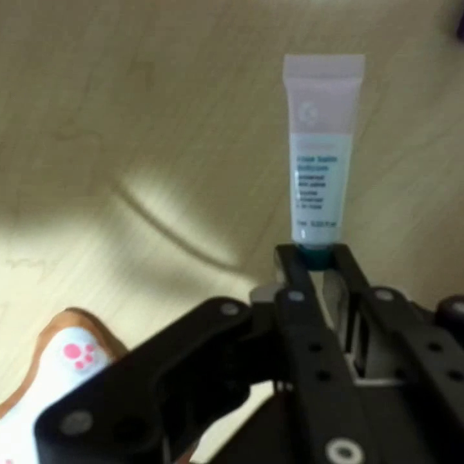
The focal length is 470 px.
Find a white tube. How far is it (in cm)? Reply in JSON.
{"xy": [321, 161], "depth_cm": 14.3}
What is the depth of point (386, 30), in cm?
23.8
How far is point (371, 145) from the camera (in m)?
0.264
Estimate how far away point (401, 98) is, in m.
0.254
